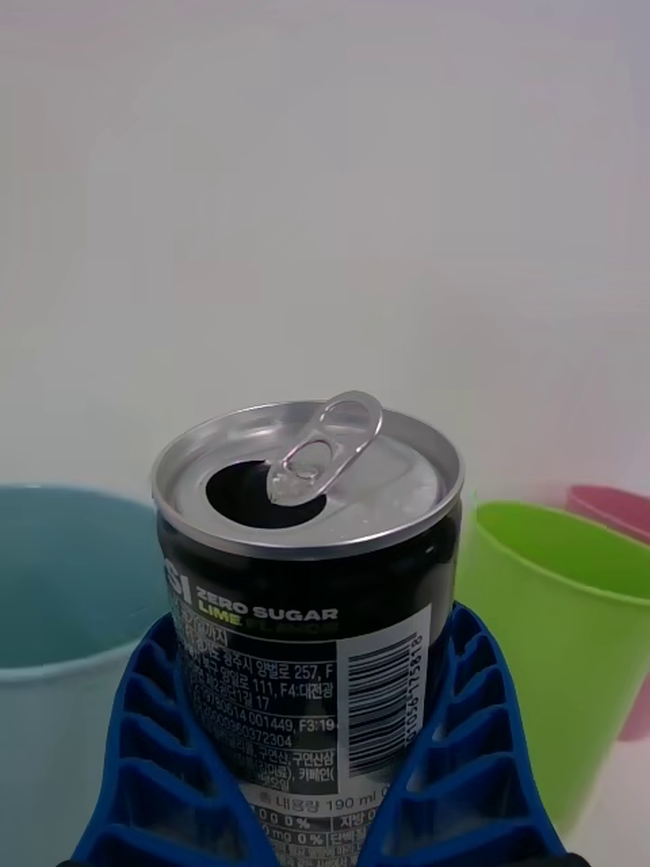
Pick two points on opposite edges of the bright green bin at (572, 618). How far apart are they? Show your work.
Real size ~ 24.3 cm
Edge pixels: (553, 510), (553, 820)
Apparent size = 820 - 510 = 310 px
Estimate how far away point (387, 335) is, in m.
0.468
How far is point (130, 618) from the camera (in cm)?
32.9
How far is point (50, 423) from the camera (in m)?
0.383
